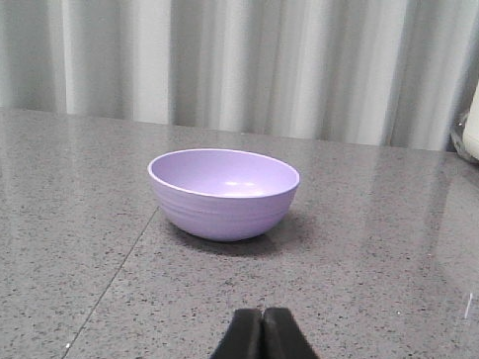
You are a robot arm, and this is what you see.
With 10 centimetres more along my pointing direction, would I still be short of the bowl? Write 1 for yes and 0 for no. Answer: 1
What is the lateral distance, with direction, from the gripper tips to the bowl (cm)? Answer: 4.1 centimetres left
